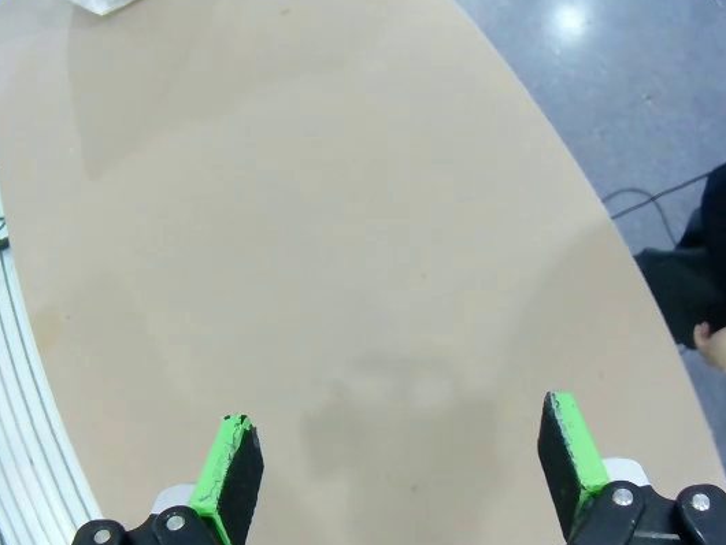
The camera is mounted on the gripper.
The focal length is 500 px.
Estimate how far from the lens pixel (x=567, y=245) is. I'd say 46.9 centimetres.
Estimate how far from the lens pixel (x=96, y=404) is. I'd say 42.9 centimetres.
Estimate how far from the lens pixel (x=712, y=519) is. I'd say 6.8 centimetres.
